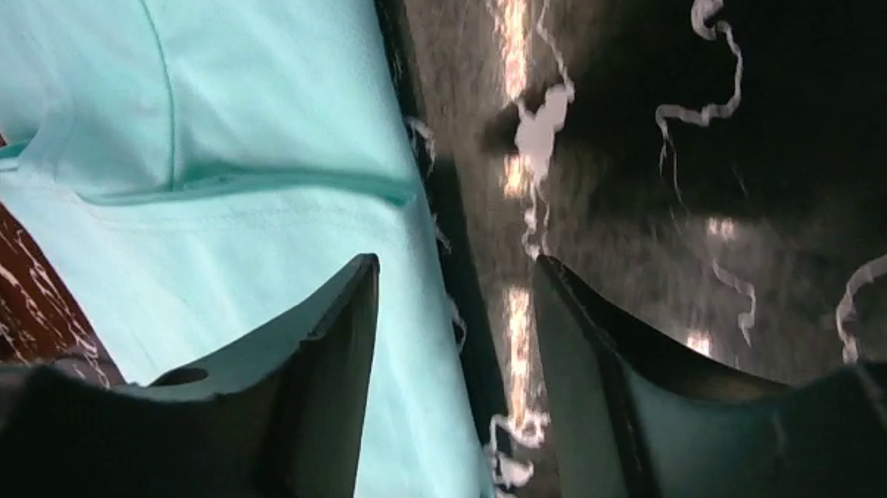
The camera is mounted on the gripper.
- From the jaws, how far left or right is the teal cloth at (207,27) (inches)?
- To be in line with the teal cloth at (207,27), the fingertips should slide 3.0 in left.
- In gripper-forward terms, how far away is the teal cloth at (207,27) from the tips (inches)?
- The fingertips would draw level with the teal cloth at (207,27) after a forward move of 2.8 in.
